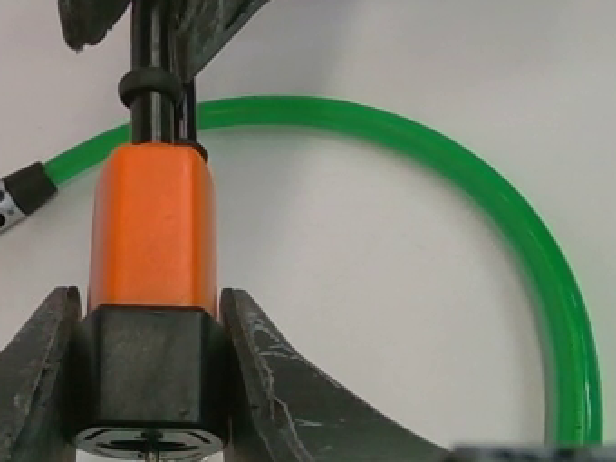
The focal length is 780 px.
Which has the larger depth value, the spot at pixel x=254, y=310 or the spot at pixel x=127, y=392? The spot at pixel x=254, y=310.
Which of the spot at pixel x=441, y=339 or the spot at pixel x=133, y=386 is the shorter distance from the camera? The spot at pixel x=133, y=386.
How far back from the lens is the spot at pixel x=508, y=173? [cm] 30.5 cm.
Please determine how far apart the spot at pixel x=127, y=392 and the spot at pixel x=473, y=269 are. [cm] 19.8 cm.
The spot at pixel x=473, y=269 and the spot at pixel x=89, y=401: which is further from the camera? The spot at pixel x=473, y=269.
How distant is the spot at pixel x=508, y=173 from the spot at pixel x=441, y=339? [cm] 7.4 cm.
